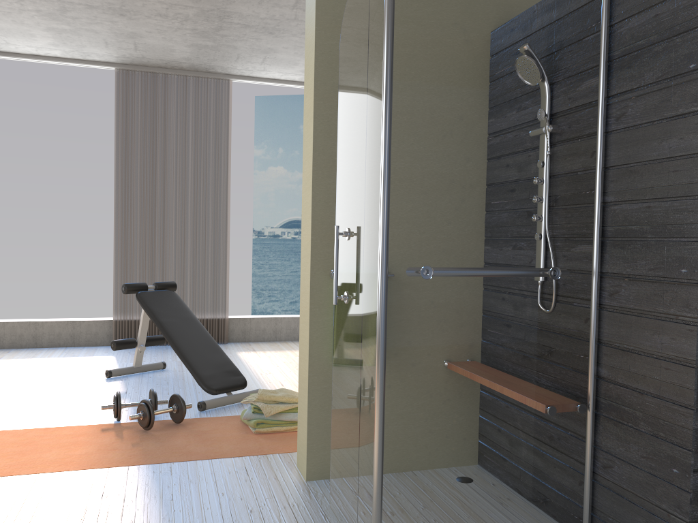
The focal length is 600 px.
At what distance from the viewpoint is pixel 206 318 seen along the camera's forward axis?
6228 millimetres

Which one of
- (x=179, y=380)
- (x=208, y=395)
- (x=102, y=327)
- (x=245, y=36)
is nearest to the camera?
(x=208, y=395)

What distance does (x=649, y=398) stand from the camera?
1968mm

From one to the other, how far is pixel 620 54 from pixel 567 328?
976 mm

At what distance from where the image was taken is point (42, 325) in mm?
5842

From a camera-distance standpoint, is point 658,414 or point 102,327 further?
point 102,327

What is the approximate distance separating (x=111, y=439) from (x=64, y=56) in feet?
13.1

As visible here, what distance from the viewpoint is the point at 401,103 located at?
1.93 metres

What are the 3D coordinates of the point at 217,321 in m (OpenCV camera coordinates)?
(-1.36, 0.63, 6.26)

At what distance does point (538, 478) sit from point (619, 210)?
0.99 meters

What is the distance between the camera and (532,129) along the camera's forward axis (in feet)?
6.81

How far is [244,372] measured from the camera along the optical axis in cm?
500

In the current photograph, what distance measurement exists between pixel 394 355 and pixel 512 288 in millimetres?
479

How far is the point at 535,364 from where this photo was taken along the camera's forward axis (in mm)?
2116

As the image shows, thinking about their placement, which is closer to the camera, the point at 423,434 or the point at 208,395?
the point at 423,434

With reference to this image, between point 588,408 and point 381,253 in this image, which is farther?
point 588,408

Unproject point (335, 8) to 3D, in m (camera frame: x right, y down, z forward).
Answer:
(-0.06, -1.14, 2.72)

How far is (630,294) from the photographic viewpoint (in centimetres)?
205

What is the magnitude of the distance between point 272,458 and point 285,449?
0.14 meters

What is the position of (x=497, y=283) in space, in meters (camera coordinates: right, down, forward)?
(0.50, 0.08, 2.06)

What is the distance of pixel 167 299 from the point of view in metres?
4.60

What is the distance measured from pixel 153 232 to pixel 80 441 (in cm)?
312

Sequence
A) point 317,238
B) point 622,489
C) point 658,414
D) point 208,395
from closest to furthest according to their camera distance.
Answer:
point 658,414 → point 622,489 → point 317,238 → point 208,395
